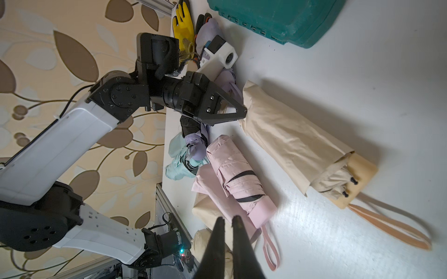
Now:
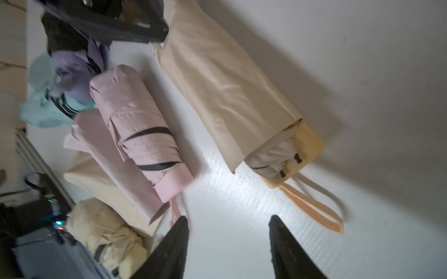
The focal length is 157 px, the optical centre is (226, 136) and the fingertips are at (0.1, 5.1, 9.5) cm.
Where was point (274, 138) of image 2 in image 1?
[330, 168]
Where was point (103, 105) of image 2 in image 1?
[214, 161]
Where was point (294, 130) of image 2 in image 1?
[346, 160]
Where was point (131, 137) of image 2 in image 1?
[232, 179]
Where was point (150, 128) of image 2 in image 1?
[242, 171]
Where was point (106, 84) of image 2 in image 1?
[215, 148]
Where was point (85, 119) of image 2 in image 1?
[202, 171]
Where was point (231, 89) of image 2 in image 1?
[293, 140]
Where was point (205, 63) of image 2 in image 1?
[274, 128]
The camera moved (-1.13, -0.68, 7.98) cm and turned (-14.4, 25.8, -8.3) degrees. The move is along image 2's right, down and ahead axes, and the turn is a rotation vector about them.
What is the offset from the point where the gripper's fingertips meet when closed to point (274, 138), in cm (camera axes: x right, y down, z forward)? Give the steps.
Match in image 1: (330, 168)
Lens distortion: small
Corrected for the turn = (330, 168) rotated by (14.4, -25.8, 8.3) degrees = (244, 133)
Disparity in x = 244 - 274 = -30 px
Pixels from centre = 244 - 226 = 18 px
Depth = (focal length * move right - pixels from centre * move ahead) / disparity = (157 * (-1.13) - 18 * 7.98) / (-30) = (-177.41 - 143.64) / (-30) = -321.05 / (-30) = 10.7 cm
Right of the camera = (x - centre x) * depth / focal length = (274 - 226) * 10.7 / 157 = 3.3 cm
Down from the camera = (y - centre y) * depth / focal length = (138 - 136) * 10.7 / 157 = 0.1 cm
From the fingertips = (right, down, depth) - fingertips = (3.3, 0.1, 10.7) - (0.1, 5.1, 9.5) = (3.2, -5.0, 1.2) cm
Between the fingers? no
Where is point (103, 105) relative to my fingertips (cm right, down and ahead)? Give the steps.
Match in image 1: (214, 161)
Lens distortion: small
Corrected for the turn = (214, 161) rotated by (14.4, -25.8, 8.3) degrees = (134, 113)
Disparity in x = 134 - 103 = 31 px
Pixels from centre = 134 - 226 = -92 px
Depth = (focal length * move right - pixels from centre * move ahead) / disparity = (157 * (-1.13) - (-92) * 7.98) / 31 = (-177.41 - (-734.16)) / 31 = 556.75 / 31 = 18.0 cm
Right of the camera ≈ -14.3 cm
Down from the camera ≈ -3.3 cm
From the fingertips = (right, down, depth) - fingertips = (-14.3, -3.3, 18.0) - (0.1, 5.1, 9.5) = (-14.4, -8.4, 8.5) cm
Between the fingers? no
